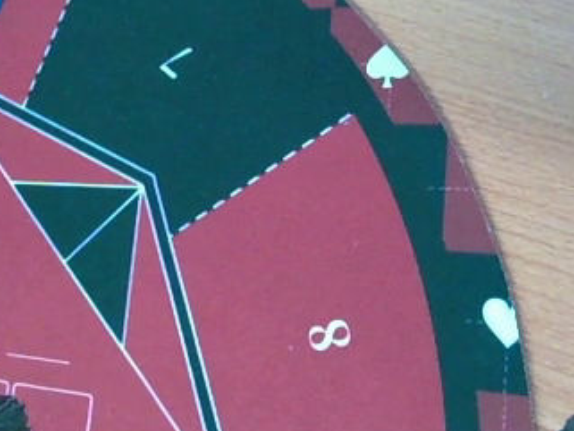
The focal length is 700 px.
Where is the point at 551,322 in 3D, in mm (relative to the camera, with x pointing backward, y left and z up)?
(-211, -80, -32)

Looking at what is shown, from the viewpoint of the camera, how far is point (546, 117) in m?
0.219

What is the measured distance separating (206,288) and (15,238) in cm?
8.5

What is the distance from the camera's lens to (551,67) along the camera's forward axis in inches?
8.69

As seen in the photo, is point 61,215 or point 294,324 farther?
point 61,215

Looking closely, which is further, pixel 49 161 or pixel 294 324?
pixel 49 161

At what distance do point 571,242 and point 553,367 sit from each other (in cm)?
3.8

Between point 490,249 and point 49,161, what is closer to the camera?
point 490,249

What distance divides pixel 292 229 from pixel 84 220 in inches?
3.26

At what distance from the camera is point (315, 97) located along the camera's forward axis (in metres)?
0.243

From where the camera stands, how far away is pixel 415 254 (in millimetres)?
225

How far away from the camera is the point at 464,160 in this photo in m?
0.225

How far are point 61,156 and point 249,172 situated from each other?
0.080 metres

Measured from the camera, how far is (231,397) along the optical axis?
23.8cm

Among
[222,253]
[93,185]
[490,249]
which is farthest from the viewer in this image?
[93,185]

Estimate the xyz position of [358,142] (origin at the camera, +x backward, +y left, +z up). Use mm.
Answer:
(-236, -24, 25)

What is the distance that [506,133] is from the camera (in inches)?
8.76

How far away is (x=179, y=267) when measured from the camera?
0.821 ft

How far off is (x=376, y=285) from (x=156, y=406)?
0.089 meters

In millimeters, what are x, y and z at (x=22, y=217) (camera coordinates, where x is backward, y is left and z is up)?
(-275, 104, -1)

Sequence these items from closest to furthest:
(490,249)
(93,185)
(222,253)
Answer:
1. (490,249)
2. (222,253)
3. (93,185)

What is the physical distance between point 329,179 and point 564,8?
0.306ft

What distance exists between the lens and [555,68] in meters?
0.220
